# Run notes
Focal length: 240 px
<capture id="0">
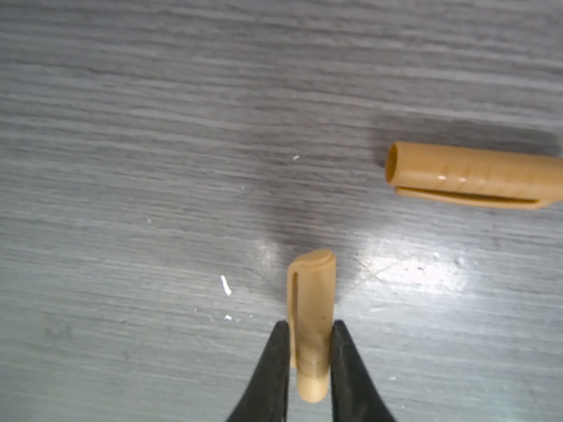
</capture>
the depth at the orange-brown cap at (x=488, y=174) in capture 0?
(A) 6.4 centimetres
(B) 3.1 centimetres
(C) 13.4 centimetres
(A)
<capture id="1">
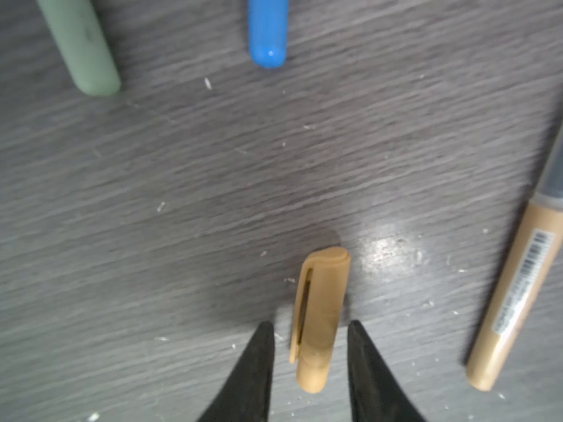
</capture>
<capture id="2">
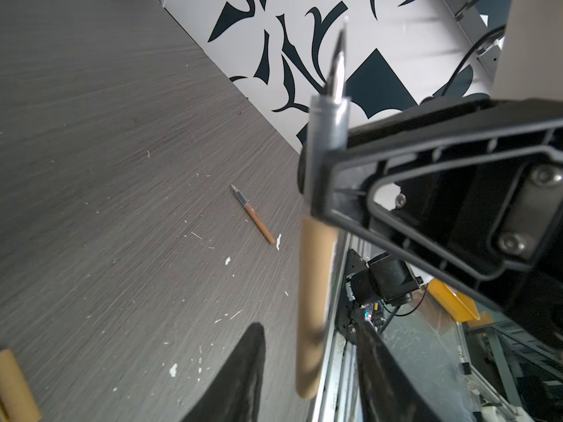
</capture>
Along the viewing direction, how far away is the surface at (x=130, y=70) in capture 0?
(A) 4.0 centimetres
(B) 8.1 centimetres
(B)
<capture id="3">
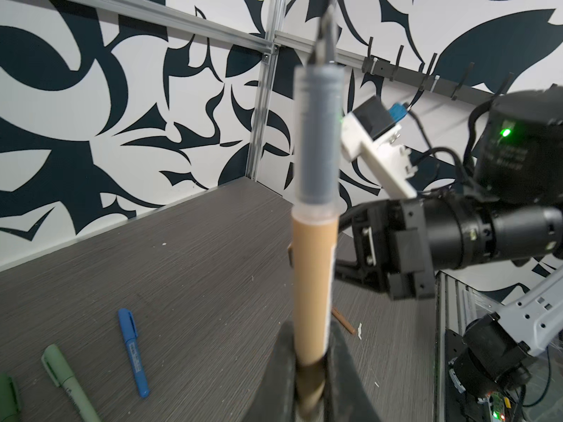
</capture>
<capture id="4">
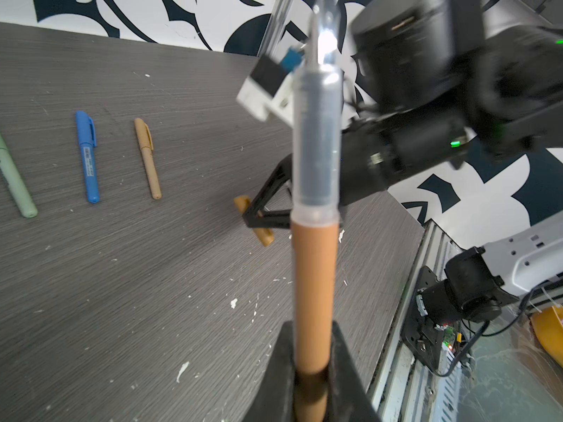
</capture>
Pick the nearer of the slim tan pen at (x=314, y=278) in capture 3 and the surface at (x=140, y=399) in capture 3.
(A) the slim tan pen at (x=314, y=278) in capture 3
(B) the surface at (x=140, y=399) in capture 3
(A)
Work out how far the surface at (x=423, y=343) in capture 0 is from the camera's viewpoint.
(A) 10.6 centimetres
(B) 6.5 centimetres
(A)
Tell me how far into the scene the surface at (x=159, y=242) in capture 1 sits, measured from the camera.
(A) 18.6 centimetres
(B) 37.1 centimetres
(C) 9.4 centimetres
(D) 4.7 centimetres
(C)
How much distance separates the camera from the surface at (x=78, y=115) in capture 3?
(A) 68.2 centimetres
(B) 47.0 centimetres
(B)
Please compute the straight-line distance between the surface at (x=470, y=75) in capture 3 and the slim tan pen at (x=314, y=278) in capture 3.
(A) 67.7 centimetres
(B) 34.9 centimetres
(A)
